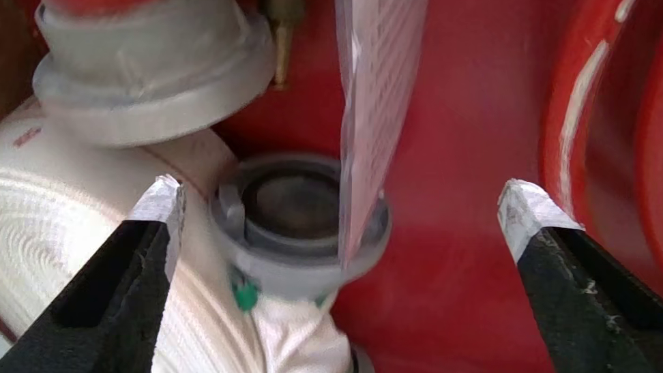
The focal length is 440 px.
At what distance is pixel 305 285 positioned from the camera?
0.798 ft

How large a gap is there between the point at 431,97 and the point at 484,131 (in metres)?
0.038

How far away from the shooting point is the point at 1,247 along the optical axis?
24.2 centimetres

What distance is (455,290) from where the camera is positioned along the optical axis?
1.203 ft

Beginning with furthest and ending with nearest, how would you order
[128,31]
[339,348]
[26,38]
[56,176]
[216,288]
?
1. [339,348]
2. [26,38]
3. [216,288]
4. [56,176]
5. [128,31]

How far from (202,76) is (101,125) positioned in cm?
4.4

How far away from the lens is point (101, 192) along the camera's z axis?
22.5cm

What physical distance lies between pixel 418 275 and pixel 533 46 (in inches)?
7.80

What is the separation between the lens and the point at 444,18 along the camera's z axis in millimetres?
232

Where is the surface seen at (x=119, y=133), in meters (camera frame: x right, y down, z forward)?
(-0.084, -0.021, 0.172)

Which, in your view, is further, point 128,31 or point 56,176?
point 56,176

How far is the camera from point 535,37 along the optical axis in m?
0.229

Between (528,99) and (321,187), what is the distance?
0.131m

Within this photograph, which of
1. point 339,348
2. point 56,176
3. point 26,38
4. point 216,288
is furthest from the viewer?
point 339,348

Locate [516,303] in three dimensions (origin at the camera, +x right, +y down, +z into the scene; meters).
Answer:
(0.149, 0.095, 0.359)

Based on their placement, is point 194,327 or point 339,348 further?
point 339,348

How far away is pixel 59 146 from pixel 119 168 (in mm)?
32

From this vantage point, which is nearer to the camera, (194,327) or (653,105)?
(653,105)

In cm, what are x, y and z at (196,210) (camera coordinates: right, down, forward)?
(-8.2, 1.4, 26.1)

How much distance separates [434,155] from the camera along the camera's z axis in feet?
0.941

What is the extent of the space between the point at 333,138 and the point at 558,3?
0.492 ft

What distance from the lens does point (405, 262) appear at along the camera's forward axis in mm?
359

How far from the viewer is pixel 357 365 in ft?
1.422
